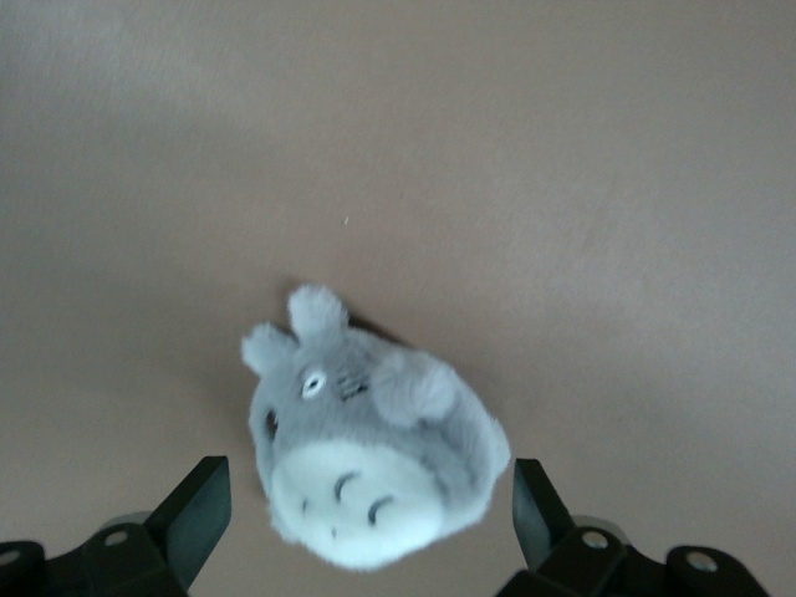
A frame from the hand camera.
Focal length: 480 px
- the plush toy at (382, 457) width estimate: 3.5 in
